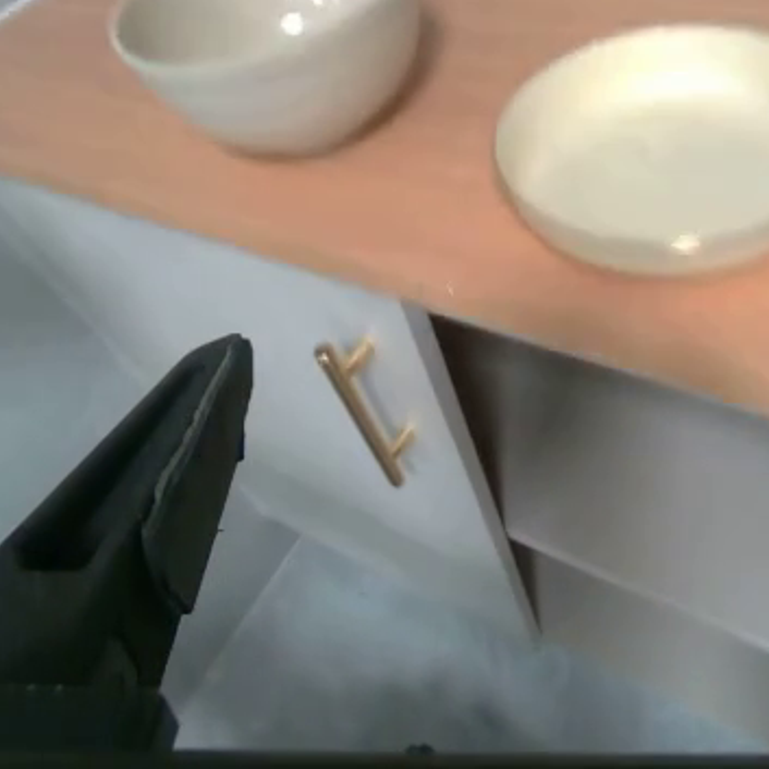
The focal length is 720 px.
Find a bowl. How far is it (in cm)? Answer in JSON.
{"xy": [273, 59], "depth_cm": 26.3}
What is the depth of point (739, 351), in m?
0.223
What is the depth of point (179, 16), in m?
0.343
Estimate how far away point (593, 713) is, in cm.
88.0
